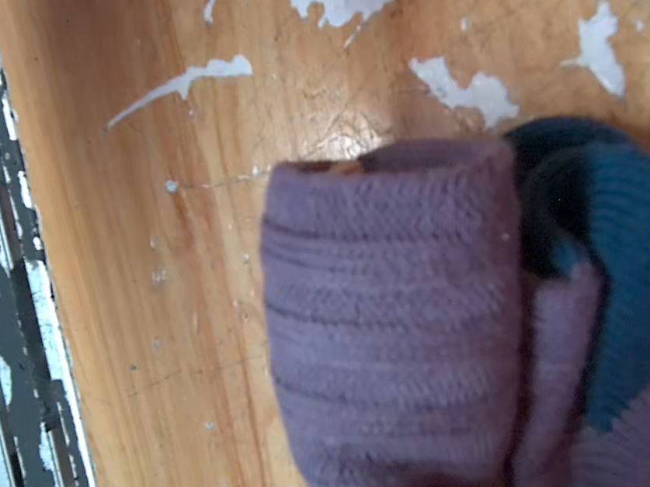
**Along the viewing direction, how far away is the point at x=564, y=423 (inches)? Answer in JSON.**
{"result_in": 3.3}

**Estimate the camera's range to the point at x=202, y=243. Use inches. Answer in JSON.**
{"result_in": 5.4}

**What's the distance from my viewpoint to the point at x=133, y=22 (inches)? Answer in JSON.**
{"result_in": 5.4}

